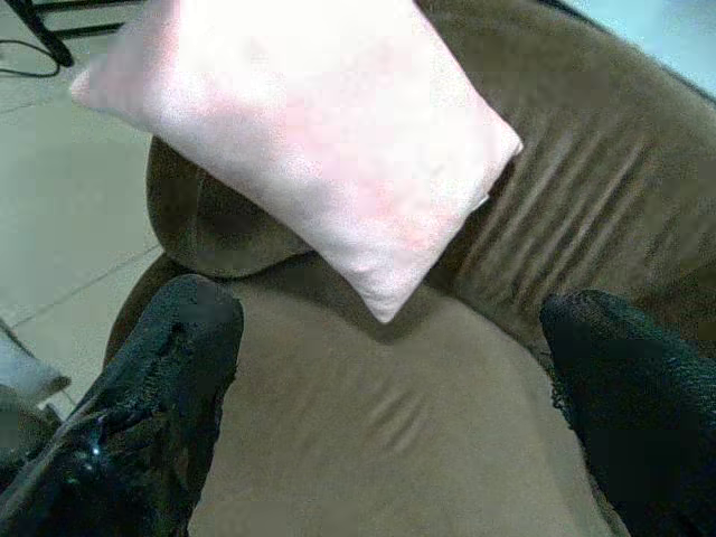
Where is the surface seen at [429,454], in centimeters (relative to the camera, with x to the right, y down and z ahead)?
(8.3, 22.2, 52.7)

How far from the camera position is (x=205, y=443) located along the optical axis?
0.074m

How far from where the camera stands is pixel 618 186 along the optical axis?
552mm

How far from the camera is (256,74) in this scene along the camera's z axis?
1.195 feet

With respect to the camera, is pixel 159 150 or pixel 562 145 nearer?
pixel 159 150

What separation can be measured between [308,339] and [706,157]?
52.0cm

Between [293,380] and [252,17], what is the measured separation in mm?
375

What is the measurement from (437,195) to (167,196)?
0.972 feet

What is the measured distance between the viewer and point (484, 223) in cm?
61.2

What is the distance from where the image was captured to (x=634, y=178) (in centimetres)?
54.5

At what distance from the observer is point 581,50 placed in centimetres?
54.7

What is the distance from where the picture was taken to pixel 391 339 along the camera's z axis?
609 mm

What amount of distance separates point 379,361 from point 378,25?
0.382 metres

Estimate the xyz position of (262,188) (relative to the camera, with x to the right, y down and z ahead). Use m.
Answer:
(-0.087, -0.069, 0.411)

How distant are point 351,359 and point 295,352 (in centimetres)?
7.1

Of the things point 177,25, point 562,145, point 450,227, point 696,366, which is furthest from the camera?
point 562,145

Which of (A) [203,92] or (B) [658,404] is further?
(A) [203,92]

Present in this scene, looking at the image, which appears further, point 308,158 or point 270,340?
point 270,340

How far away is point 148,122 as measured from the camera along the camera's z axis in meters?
0.369

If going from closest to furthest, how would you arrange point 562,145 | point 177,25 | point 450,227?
point 177,25, point 450,227, point 562,145

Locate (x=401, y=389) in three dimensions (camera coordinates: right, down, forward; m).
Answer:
(0.054, 0.156, 0.563)

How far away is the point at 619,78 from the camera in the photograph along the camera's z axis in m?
0.542

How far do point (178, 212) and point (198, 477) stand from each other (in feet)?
1.581
